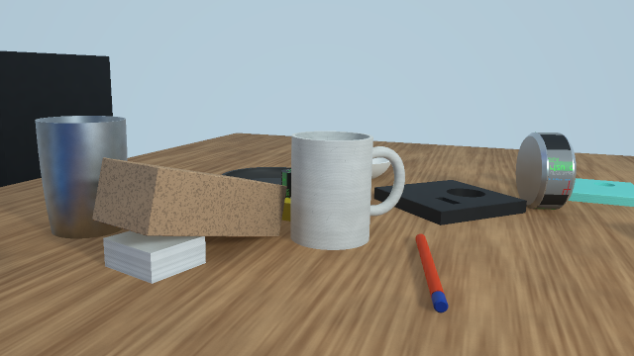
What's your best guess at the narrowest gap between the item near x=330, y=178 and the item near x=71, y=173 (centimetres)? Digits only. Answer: 15.0
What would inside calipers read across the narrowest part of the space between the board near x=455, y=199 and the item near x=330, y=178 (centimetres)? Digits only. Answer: 5.3
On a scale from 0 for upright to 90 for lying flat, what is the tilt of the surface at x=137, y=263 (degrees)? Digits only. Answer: 0
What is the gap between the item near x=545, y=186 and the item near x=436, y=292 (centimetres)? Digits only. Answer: 16.7
